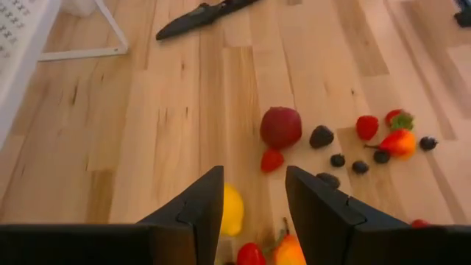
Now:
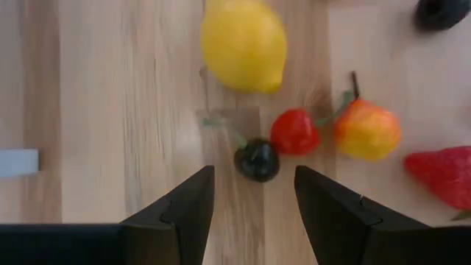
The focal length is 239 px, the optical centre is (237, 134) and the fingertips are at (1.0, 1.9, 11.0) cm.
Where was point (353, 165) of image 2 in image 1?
out of view
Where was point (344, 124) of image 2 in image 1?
[276, 253]
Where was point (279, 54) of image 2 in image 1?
[238, 215]
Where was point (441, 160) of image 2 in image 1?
out of view
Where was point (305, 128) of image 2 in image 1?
[256, 256]
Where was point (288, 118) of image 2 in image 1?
[245, 250]
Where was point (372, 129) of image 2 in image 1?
[289, 256]
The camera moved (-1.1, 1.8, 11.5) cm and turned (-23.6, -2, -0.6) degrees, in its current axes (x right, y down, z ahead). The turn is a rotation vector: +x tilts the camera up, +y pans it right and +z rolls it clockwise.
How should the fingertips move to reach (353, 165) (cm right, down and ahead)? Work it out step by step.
In image 1: out of view, so can't triangulate
Depth ≈ 13.7 cm
Right of the camera = (x − centre x) × depth ÷ focal length = (353 − 237) × 13.7 ÷ 239 = 6.6 cm
Down from the camera = (y − centre y) × depth ÷ focal length = (165 − 134) × 13.7 ÷ 239 = 1.8 cm
Offset = (right, down, depth) − fingertips = (6.6, 1.8, 13.7) − (1.0, 1.9, 11.0) = (5.6, -0.1, 2.7) cm
Is that point where the fingertips would close? no
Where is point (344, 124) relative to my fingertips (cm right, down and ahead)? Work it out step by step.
In image 1: (276, 253)
Lens distortion: small
Without the rotation = (276, 253) rotated by (23.6, 2, 0.6) degrees = (280, 147)
Disparity in x = 280 − 344 = -64 px
Pixels from centre = 280 − 237 = 43 px
Depth = (focal length × move right − pixels from centre × move ahead) ÷ disparity = (239 × (-1.1) − 43 × 11.5) ÷ (-64) = (-262.9 − 494.5) ÷ (-64) = -757.4 ÷ (-64) = 11.8 cm
Right of the camera = (x − centre x) × depth ÷ focal length = (344 − 237) × 11.8 ÷ 239 = 5.3 cm
Down from the camera = (y − centre y) × depth ÷ focal length = (124 − 134) × 11.8 ÷ 239 = -0.5 cm
Offset = (right, down, depth) − fingertips = (5.3, -0.5, 11.8) − (1.0, 1.9, 11.0) = (4.3, -2.4, 0.8) cm
Is that point where the fingertips would close? no
